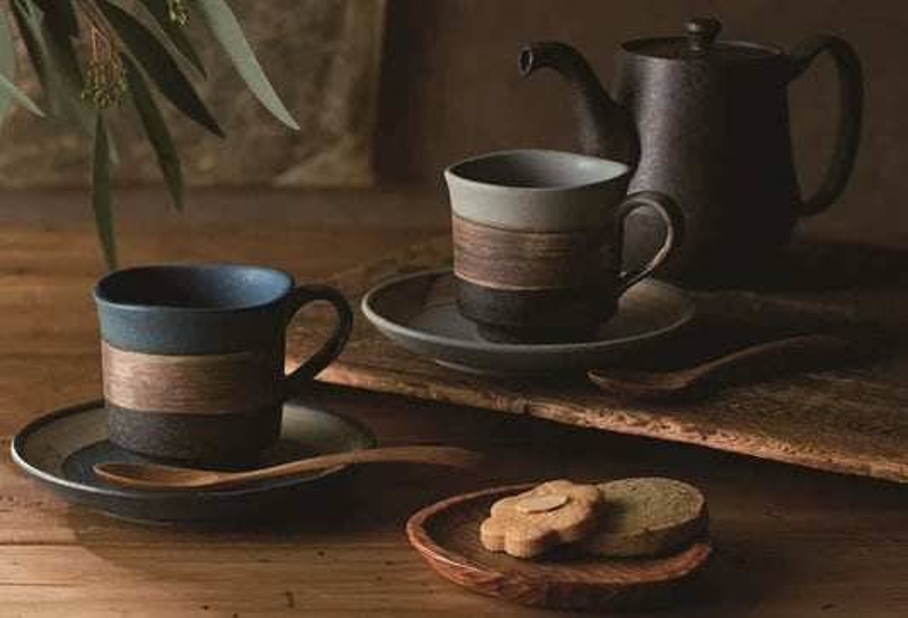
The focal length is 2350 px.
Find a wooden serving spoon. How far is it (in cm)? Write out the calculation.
Pixel: (230, 480)
Opposite edges: (101, 477), (482, 457)
Size in pixels = √((482 − 101)² + (477 − 457)²) = 382 px
True size ≈ 15.7 cm
Distance = focal length × true size / size in pixels = 2350 × 15.7 / 382 = 96.6 cm
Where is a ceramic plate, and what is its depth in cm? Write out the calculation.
Pixel: (87, 445)
Opposite edges: (19, 465), (373, 445)
Size in pixels = √((373 − 19)² + (465 − 445)²) = 355 px
True size ≈ 15.1 cm
Distance = focal length × true size / size in pixels = 2350 × 15.1 / 355 = 100.0 cm
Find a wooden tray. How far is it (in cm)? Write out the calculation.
Pixel: (540, 574)
Opposite edges: (408, 533), (673, 588)
Size in pixels = √((673 − 408)² + (588 − 533)²) = 271 px
True size ≈ 10.5 cm
Distance = focal length × true size / size in pixels = 2350 × 10.5 / 271 = 91.1 cm
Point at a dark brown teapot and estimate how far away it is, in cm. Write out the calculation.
Pixel: (709, 142)
Opposite edges: (532, 43), (821, 210)
Size in pixels = √((821 − 532)² + (210 − 43)²) = 334 px
True size ≈ 17.5 cm
Distance = focal length × true size / size in pixels = 2350 × 17.5 / 334 = 123.1 cm
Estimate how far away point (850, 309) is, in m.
1.249
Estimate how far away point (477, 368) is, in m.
1.086
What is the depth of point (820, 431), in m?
1.019
